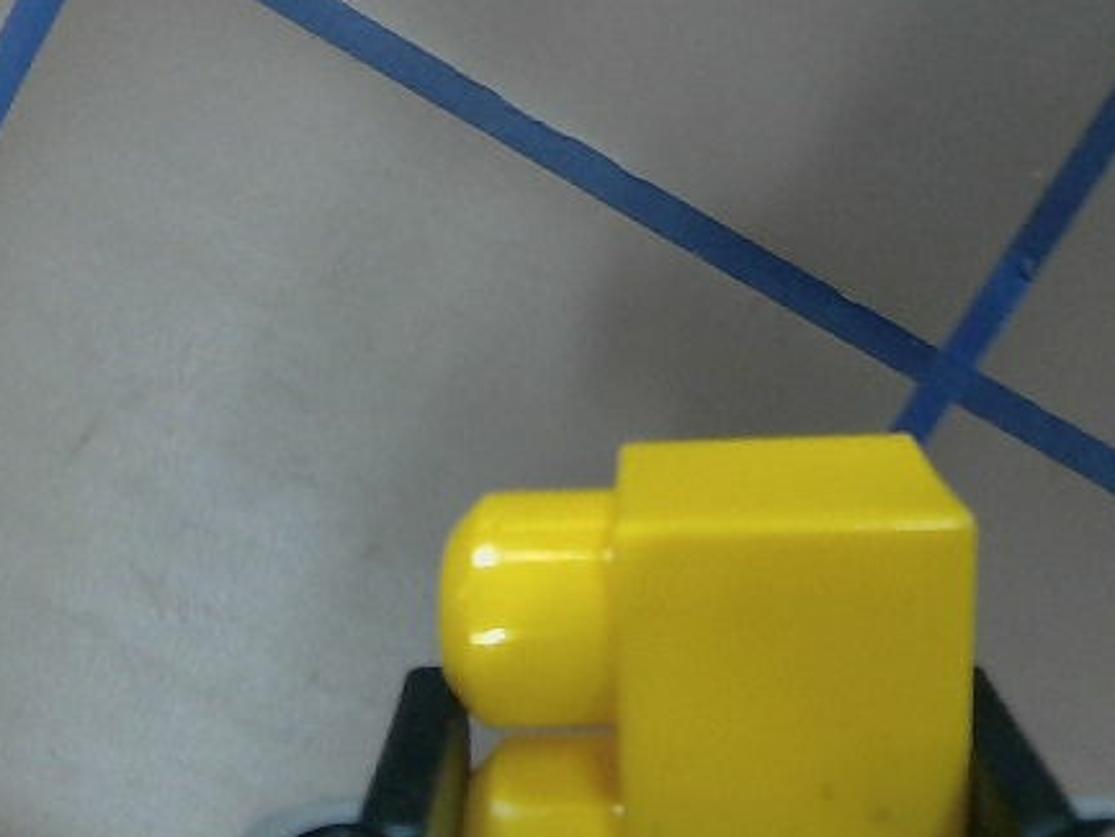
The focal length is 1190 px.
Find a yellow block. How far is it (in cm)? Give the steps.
Pixel: (778, 663)
Edges: (444, 669), (974, 669)
Span in the image = 974 − 444 = 530 px
Actual span ≈ 5.9 cm
Depth = focal length × actual span ÷ span in the image = 1190 × 5.9 ÷ 530 = 13.2 cm
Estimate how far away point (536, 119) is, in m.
0.293
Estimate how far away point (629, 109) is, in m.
0.293
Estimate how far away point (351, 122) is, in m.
0.293
